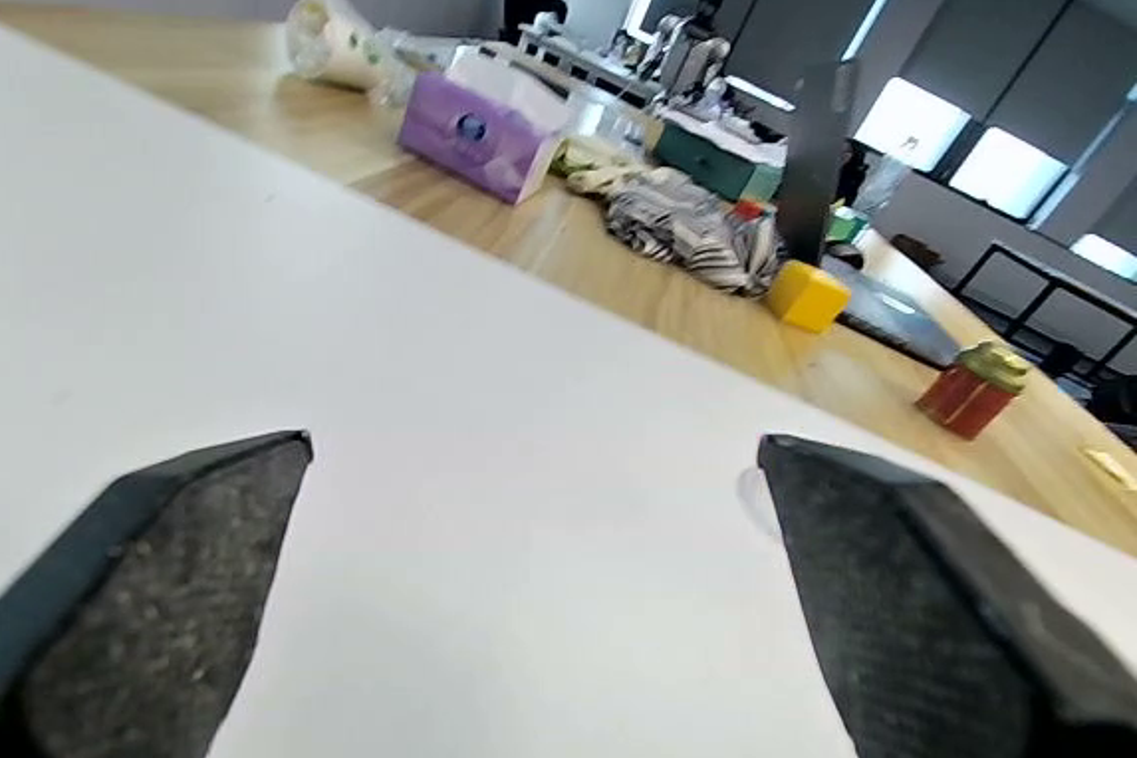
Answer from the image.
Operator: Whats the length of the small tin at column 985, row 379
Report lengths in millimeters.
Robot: I make the small tin at column 985, row 379 about 81 millimeters.
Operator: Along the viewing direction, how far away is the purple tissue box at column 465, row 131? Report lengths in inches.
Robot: It's roughly 21.2 inches from the lens.
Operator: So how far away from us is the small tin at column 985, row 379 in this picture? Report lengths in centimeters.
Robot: 48.7 centimeters.
